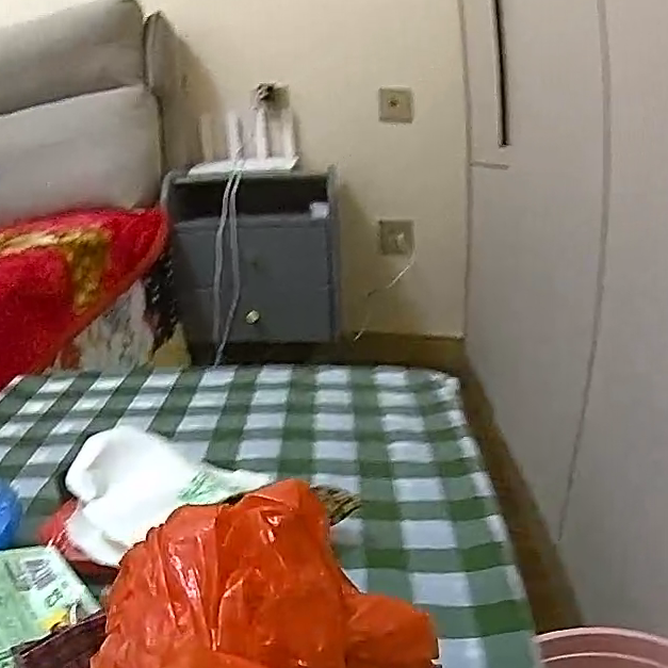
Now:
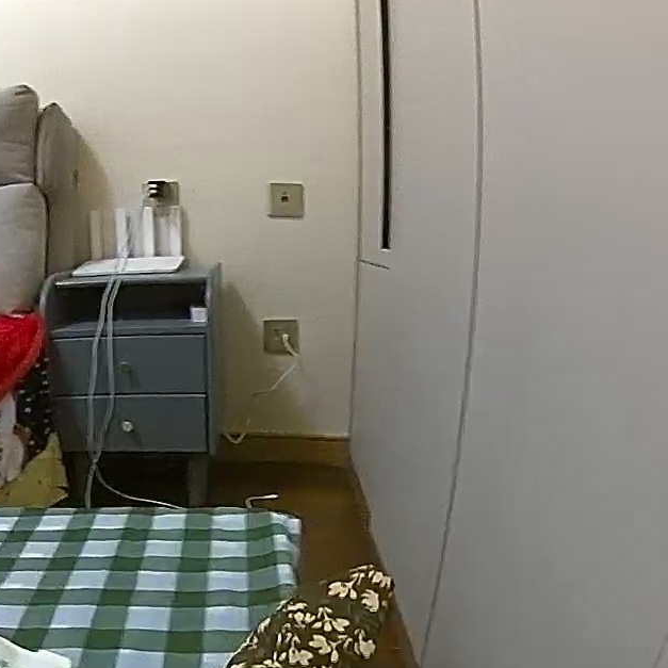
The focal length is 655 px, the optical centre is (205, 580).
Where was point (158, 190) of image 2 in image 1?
[268, 93]
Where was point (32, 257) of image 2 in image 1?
[148, 155]
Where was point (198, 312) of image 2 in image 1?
[319, 208]
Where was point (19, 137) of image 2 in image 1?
[128, 43]
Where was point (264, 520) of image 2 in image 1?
[424, 377]
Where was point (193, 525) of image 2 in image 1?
[357, 380]
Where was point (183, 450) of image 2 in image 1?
[308, 340]
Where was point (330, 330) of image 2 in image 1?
[443, 232]
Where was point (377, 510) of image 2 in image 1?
[501, 401]
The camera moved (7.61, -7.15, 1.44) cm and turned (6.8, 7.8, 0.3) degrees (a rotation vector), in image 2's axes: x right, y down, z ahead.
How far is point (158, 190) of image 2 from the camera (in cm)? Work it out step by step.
Match in image 1: (268, 93)
Lens distortion: too large to triangulate
Estimated depth ≈ 133.1 cm
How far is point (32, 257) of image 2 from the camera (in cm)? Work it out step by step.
Match in image 1: (148, 155)
Lens distortion: too large to triangulate
Estimated depth ≈ 121.2 cm
